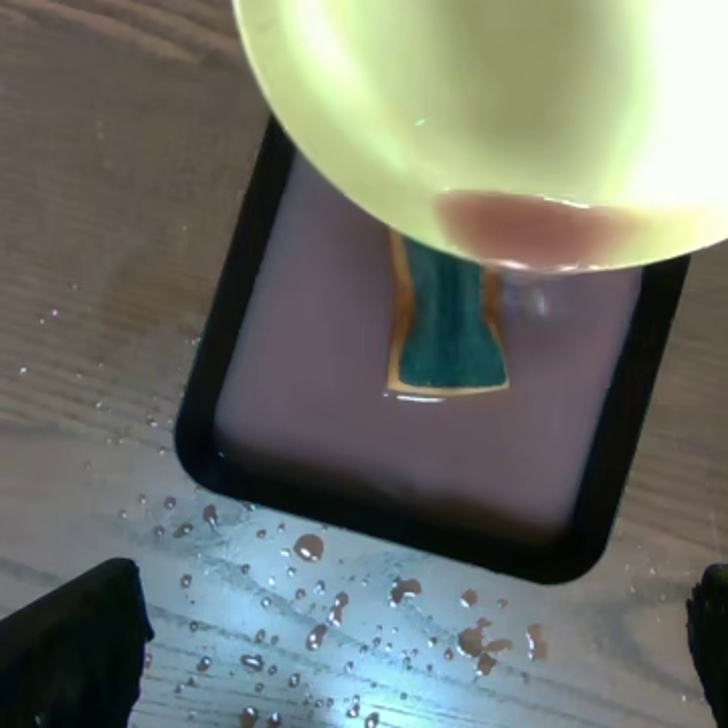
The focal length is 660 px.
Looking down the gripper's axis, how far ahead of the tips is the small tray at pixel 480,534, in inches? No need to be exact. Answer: 7 inches or so.
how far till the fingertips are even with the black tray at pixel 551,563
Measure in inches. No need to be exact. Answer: Still 7 inches.
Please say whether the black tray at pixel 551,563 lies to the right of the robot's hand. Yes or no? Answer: yes
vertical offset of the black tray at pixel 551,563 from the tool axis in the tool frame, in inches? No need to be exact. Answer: The up/down offset of the black tray at pixel 551,563 from the tool axis, in the gripper's own frame, is 6 inches down.
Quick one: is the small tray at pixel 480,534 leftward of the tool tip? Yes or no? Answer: no
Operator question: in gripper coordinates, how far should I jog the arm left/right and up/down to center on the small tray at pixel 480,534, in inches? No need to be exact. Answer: It's 1 inch right and 5 inches down in the gripper's frame.
